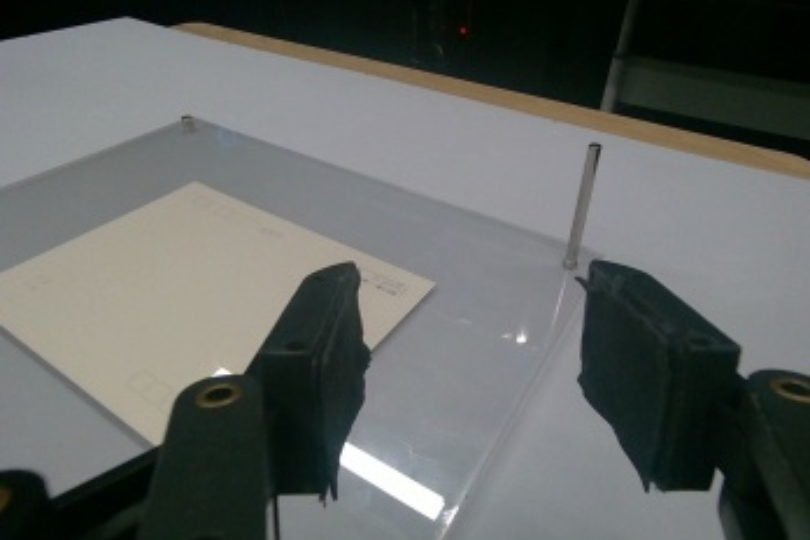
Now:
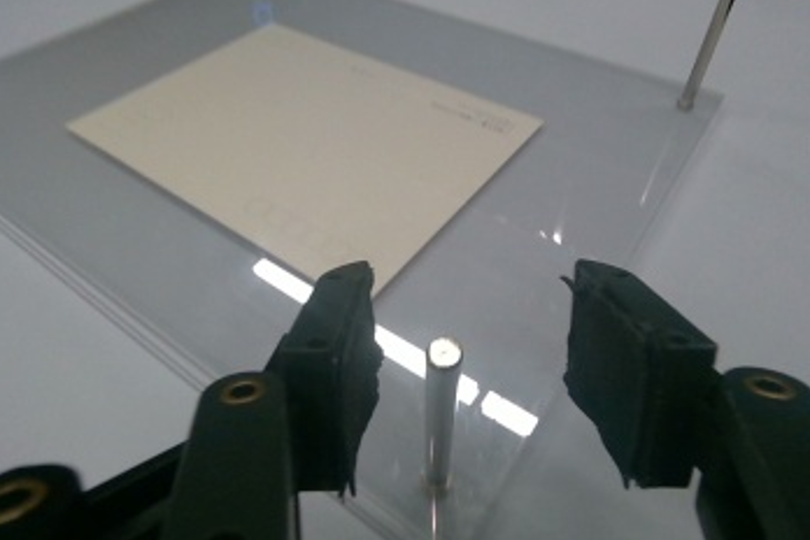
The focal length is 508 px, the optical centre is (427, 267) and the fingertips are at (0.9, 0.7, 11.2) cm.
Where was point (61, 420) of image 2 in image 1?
out of view
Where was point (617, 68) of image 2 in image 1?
[510, 228]
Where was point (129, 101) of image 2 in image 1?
[33, 264]
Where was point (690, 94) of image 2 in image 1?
[572, 253]
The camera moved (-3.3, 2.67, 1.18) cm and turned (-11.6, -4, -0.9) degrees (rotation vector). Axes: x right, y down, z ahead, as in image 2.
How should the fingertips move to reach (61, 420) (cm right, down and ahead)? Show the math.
Same point in image 1: out of view, so can't triangulate
Depth by eye ≈ 14.9 cm
Right of the camera ≈ -10.9 cm
Down from the camera ≈ 4.5 cm
From the fingertips = (right, down, depth) − fingertips = (-10.9, 4.5, 14.9) − (0.9, 0.7, 11.2) = (-11.8, 3.8, 3.7) cm
If I closed now, would that point be between the fingertips? no
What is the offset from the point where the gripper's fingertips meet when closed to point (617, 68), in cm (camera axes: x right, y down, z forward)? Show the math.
Same point in image 1: (510, 228)
Lens distortion: small
Corrected for the turn = (510, 228) rotated by (11.6, 4, 0.9) degrees = (552, 122)
Parallax in x = 552 − 617 = -65 px
Pixels from centre = 552 − 427 = 125 px
Depth = (focal length × move right − pixels from centre × move ahead) ÷ parallax = (508 × (-3.3) − 125 × 1.18) ÷ (-65) = (-1676.4 − 147.5) ÷ (-65) = -1823.9 ÷ (-65) = 28.1 cm
Right of the camera ≈ 10.7 cm
Down from the camera ≈ -11.1 cm
From the fingertips = (right, down, depth) − fingertips = (10.7, -11.1, 28.1) − (0.9, 0.7, 11.2) = (9.8, -11.8, 16.9) cm
If I closed now, would that point be between the fingertips? no
